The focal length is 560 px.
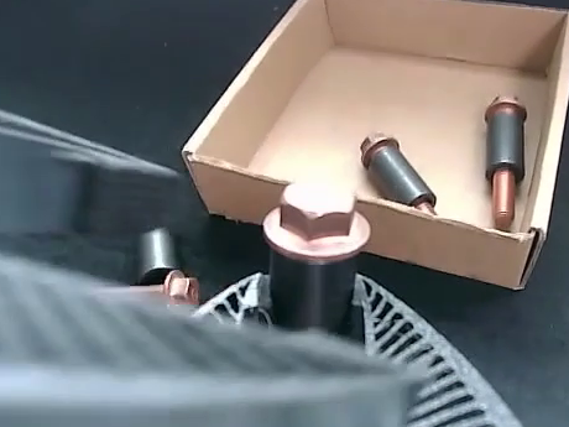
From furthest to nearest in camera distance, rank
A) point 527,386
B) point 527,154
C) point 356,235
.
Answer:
point 527,154 → point 527,386 → point 356,235

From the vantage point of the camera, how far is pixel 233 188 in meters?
0.261

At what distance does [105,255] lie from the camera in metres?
0.278

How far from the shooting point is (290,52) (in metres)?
0.317

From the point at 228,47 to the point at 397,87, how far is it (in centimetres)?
12.7

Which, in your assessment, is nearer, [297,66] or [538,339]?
[538,339]

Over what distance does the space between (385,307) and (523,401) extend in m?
0.131

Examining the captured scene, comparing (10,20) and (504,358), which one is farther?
(10,20)

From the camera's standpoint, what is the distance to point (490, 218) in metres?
0.259

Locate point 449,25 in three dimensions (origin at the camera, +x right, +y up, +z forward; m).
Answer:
(0.095, 0.109, 0.317)

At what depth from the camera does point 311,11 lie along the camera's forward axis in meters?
0.327

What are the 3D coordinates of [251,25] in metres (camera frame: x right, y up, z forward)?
(-0.023, 0.134, 0.399)

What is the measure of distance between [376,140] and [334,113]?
51 mm

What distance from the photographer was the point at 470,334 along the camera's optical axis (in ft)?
0.769

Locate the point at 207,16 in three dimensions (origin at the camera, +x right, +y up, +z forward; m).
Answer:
(-0.057, 0.145, 0.414)

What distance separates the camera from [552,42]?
29.9cm

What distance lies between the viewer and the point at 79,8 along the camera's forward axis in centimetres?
44.7

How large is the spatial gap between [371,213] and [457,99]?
0.390 feet

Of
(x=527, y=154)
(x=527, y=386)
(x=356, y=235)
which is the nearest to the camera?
(x=356, y=235)

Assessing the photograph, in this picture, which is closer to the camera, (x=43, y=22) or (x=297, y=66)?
(x=297, y=66)

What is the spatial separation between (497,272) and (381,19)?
177mm

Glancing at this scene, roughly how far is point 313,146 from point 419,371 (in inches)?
8.86

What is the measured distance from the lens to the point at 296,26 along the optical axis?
1.039ft
